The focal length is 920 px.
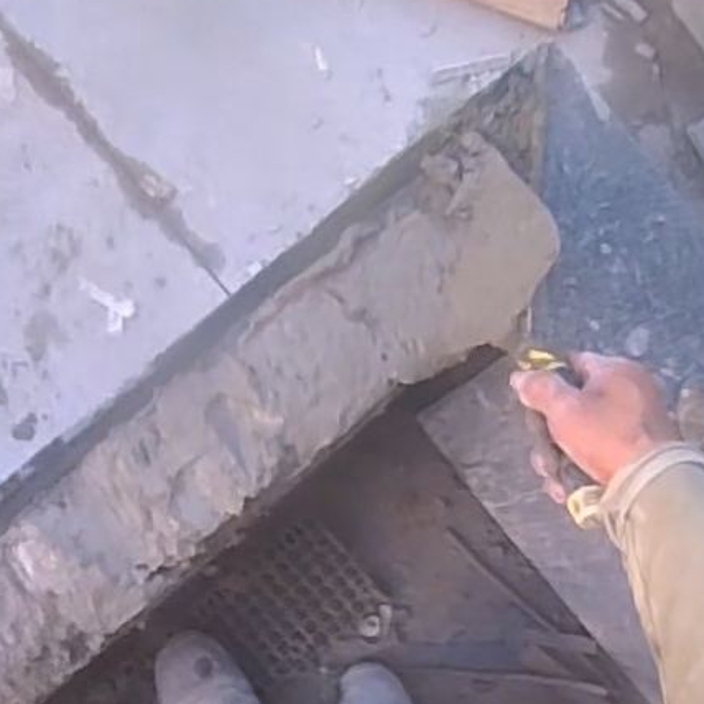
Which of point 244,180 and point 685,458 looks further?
point 244,180

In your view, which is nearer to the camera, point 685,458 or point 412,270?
point 685,458

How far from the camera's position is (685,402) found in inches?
28.71

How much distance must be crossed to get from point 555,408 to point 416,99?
779 mm

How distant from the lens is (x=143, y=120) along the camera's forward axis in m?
1.206

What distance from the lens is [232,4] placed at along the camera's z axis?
1247mm

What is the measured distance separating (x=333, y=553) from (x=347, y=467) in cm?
12.9

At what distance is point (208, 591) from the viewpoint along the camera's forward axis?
1262mm

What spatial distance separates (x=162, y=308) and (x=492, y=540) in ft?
1.871

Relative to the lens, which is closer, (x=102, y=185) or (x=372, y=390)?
(x=372, y=390)

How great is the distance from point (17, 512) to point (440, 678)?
800 mm

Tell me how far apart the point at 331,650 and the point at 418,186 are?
760mm

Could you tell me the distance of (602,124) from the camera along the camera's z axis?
77.3 centimetres

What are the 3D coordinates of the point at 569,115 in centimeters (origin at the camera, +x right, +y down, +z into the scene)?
(17.8, -18.8, 77.1)

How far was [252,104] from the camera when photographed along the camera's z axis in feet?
4.024

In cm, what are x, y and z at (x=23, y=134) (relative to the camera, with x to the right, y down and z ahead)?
(-39.5, -25.7, 119.7)

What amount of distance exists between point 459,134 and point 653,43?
625 millimetres

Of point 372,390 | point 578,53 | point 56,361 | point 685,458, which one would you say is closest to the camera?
point 685,458

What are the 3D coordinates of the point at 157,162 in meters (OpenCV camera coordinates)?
(-0.237, -0.227, 1.196)

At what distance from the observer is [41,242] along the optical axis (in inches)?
46.43

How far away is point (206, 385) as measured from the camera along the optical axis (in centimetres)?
73.2

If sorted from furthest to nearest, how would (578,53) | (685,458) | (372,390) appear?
(578,53), (372,390), (685,458)

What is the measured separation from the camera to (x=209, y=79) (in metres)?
1.229
